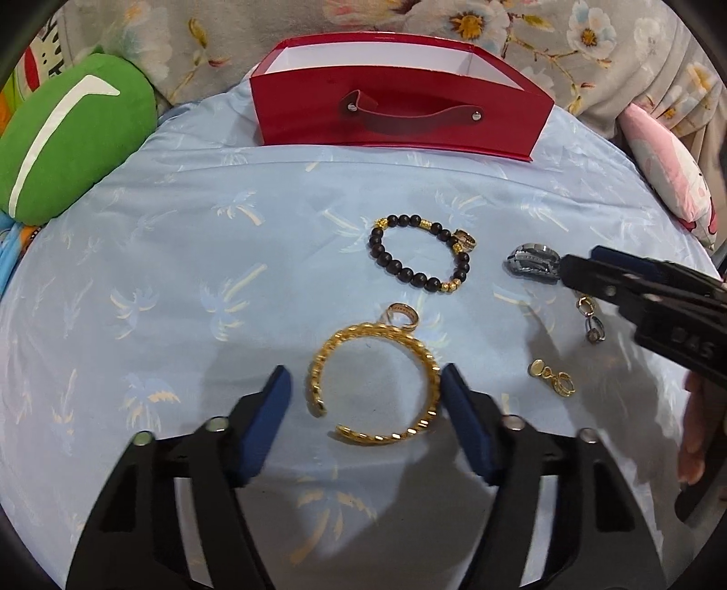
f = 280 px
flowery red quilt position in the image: Not visible.
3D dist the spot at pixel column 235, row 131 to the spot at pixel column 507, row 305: 351mm.
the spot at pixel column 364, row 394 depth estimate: 123mm.
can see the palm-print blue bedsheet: Y.
